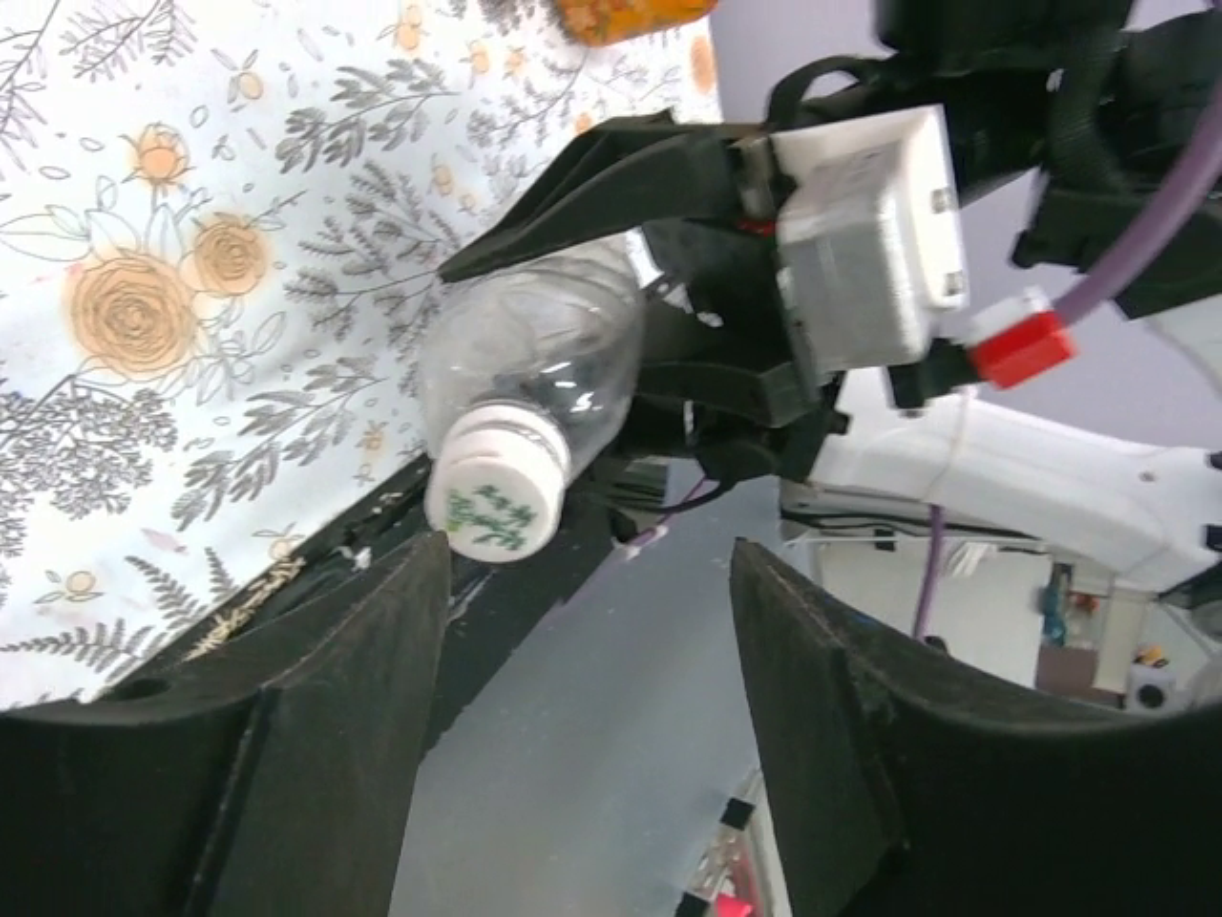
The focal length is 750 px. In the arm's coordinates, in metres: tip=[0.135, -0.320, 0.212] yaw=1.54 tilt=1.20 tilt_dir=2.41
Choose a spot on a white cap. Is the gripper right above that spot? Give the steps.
White cap: pixel (499, 478)
Where the gripper would land: (459, 539)
Offset right in the image ≈ 0.003 m
Offset up in the image ≈ 0.014 m
Image right, in the arm's axes = (cos(yaw), sin(yaw)) = (cos(1.54), sin(1.54)) = (0.031, 1.000)
Image up, in the arm's axes = (-sin(yaw), cos(yaw)) = (-1.000, 0.031)
Move = offset right * image right + offset up * image up = 0.003 * (0.031, 1.000) + 0.014 * (-1.000, 0.031) = (-0.014, 0.003) m
New position = tip + move = (0.135, -0.320) + (-0.014, 0.003) = (0.121, -0.317) m
Length of the move = sqrt((-0.014)^2 + 0.003^2) = 0.014 m
Lined up (within 0.02 m)? 0.014 < 0.02, so yes
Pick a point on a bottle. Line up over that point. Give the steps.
Bottle: pixel (531, 348)
Where the gripper would land: (459, 539)
Offset right in the image ≈ 0.036 m
Offset up in the image ≈ 0.045 m
Image right, in the arm's axes = (cos(yaw), sin(yaw)) = (cos(1.54), sin(1.54)) = (0.031, 1.000)
Image up, in the arm's axes = (-sin(yaw), cos(yaw)) = (-1.000, 0.031)
Move = offset right * image right + offset up * image up = 0.036 * (0.031, 1.000) + 0.045 * (-1.000, 0.031) = (-0.044, 0.037) m
New position = tip + move = (0.135, -0.320) + (-0.044, 0.037) = (0.091, -0.283) m
Length of the move = sqrt((-0.044)^2 + 0.037^2) = 0.057 m
Lined up to begin with (within 0.02 m)? 0.057 >= 0.02, so no
